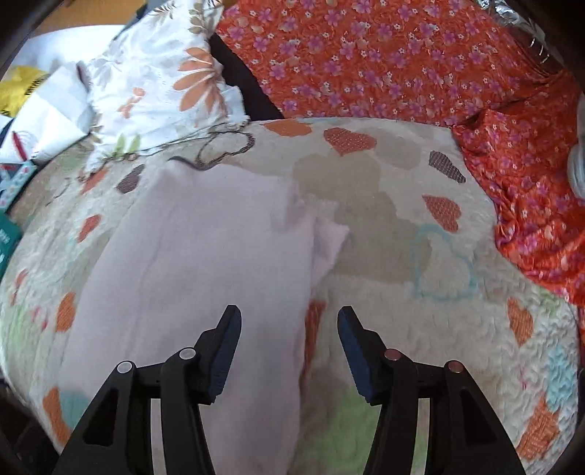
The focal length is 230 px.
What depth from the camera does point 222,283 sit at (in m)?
0.151

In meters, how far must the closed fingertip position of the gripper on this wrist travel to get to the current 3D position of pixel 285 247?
0.052

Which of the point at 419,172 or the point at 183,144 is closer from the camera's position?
the point at 419,172

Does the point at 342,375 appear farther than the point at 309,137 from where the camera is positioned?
No

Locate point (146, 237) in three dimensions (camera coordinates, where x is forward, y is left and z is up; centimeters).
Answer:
(17.2, 12.7, 1.2)

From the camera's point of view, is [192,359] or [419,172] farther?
[419,172]

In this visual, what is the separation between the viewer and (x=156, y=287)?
14.8 centimetres

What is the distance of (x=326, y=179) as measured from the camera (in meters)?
0.265

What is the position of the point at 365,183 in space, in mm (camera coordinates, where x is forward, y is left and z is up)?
(257, -94, 84)

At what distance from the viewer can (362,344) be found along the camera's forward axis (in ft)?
0.271

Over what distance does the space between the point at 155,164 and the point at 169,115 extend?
10.4 cm

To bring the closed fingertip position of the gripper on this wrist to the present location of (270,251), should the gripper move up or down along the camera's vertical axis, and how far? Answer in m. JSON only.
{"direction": "up", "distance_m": 0.036}

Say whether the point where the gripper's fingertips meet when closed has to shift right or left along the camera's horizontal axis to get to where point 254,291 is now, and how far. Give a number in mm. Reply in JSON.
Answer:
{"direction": "left", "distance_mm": 24}

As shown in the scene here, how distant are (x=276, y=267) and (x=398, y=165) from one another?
244mm

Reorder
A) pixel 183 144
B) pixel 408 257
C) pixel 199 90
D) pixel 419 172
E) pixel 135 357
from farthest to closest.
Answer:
1. pixel 183 144
2. pixel 199 90
3. pixel 419 172
4. pixel 408 257
5. pixel 135 357

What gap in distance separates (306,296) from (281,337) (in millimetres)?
32

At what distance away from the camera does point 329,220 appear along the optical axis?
0.227m

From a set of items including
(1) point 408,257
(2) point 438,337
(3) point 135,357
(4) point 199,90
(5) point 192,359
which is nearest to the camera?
(5) point 192,359

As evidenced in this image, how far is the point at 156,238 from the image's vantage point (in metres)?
0.172

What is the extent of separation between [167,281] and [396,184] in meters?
0.274

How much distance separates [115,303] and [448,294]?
11.61 inches

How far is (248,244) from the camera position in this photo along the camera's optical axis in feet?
0.551

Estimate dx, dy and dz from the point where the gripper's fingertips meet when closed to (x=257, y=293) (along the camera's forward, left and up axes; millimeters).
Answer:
(17, 22, 9)

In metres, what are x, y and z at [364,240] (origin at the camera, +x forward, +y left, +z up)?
(0.214, -0.075, 0.010)

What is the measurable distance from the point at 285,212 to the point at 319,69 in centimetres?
36.0

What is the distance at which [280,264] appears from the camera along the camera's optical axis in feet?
0.515

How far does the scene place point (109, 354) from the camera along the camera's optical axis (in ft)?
0.374
